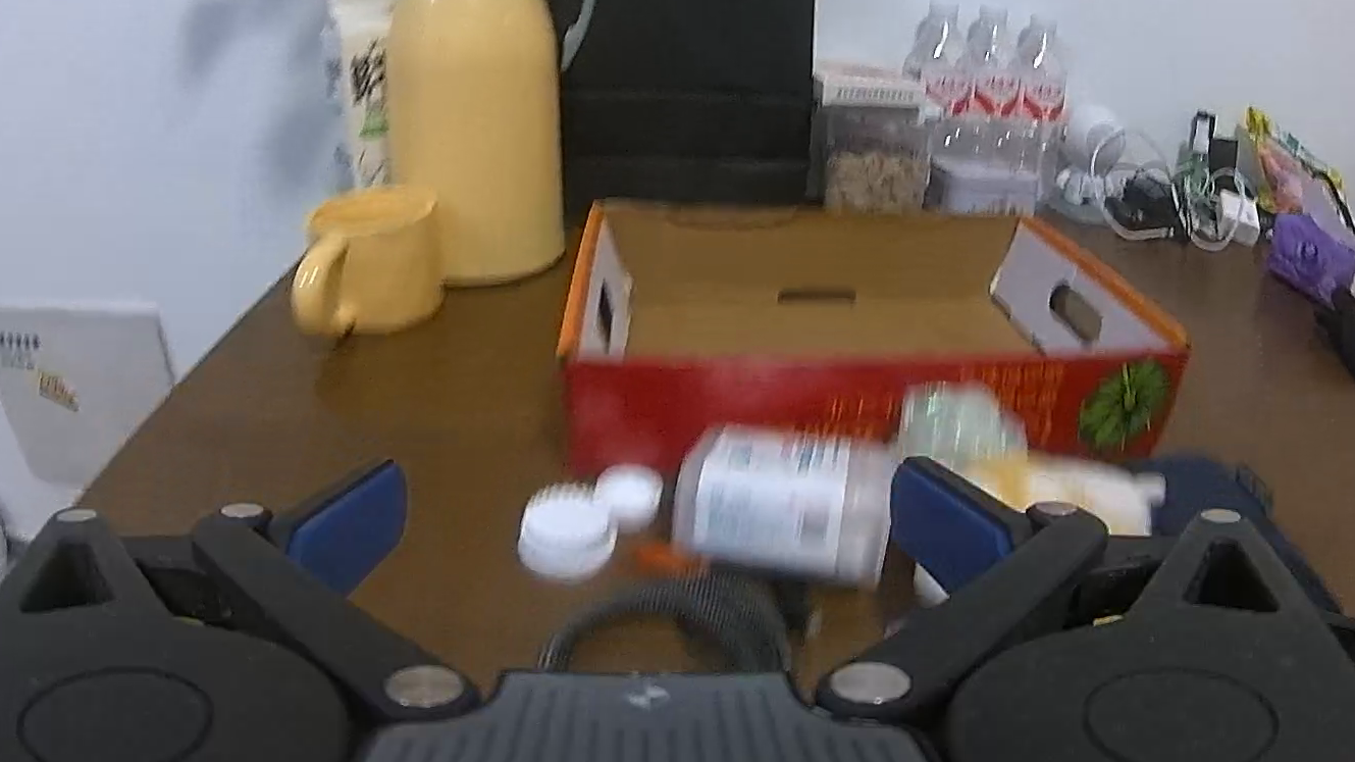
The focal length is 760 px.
**Give me the width of the white lid seen at (566, 531), please. Roughly is fine. Reply in plain English.**
Around 4 centimeters, I'd say.

**Between the white lid seen at (566, 531) and the box seen at (696, 315), which is nearer the lens? Reply in plain English.**
Looks like the white lid.

